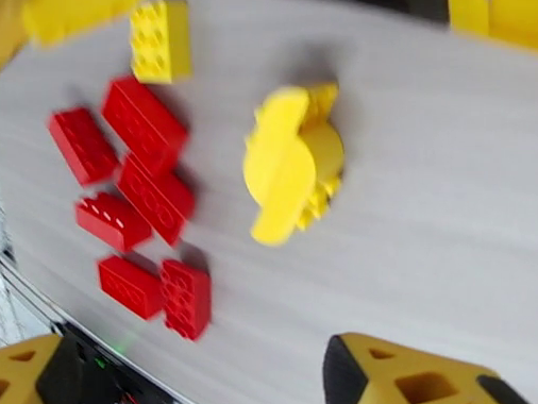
Is the breadth of the red lego at (138, 118) smaller than 2 cm? no
Can you estimate how long the red lego at (138, 118) is? A rough figure will do. 7 cm
